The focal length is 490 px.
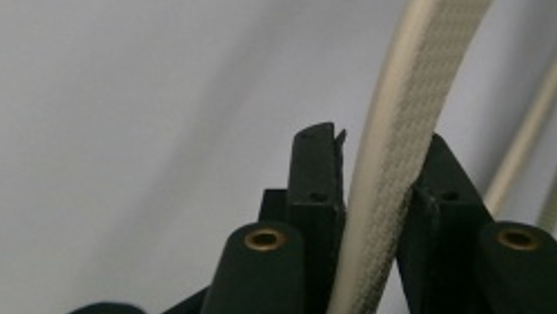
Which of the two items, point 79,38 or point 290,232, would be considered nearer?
point 290,232

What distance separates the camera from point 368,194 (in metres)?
0.074

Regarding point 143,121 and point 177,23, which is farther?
point 177,23

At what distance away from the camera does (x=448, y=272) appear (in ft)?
0.248

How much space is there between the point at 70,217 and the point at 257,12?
0.135 m

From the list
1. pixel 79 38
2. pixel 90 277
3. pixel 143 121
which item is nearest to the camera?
pixel 90 277

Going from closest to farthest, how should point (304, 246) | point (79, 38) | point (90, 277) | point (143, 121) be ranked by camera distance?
point (304, 246) < point (90, 277) < point (143, 121) < point (79, 38)

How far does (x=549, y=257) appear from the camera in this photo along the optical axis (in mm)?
65

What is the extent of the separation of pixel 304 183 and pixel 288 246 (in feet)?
0.050

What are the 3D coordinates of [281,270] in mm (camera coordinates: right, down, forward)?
(1, 15, 67)

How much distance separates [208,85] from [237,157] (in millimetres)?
42

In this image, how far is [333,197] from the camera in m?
0.081

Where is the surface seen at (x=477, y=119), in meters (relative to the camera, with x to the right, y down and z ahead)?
(0.092, -0.018, 0.217)

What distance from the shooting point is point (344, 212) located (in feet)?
0.265

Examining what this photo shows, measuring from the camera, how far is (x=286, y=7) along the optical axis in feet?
0.839

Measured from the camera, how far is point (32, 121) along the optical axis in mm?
227

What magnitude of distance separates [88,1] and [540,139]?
239 millimetres

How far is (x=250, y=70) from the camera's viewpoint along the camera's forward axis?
0.236 metres

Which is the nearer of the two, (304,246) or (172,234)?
(304,246)

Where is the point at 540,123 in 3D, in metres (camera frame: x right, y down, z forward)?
(0.121, -0.015, 0.214)

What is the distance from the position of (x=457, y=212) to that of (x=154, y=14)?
22.2 centimetres

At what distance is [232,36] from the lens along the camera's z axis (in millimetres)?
247

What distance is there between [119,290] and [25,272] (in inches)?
1.48
